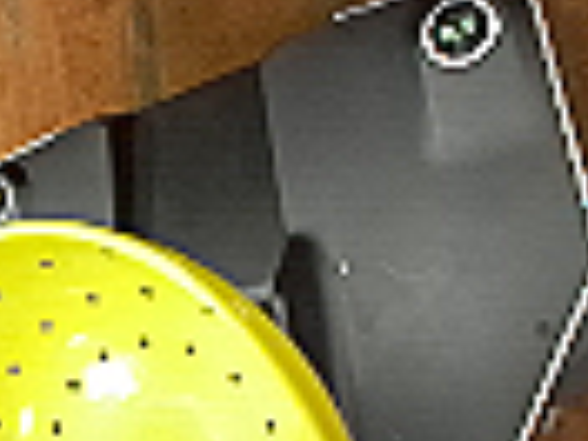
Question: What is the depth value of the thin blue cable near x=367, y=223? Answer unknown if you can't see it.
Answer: unknown

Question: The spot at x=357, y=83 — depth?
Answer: About 0.509 m from the camera.

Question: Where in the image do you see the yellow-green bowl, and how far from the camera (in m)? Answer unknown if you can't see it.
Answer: x=90, y=404, 0.152 m

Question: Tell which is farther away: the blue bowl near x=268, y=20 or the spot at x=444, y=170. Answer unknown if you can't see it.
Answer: unknown

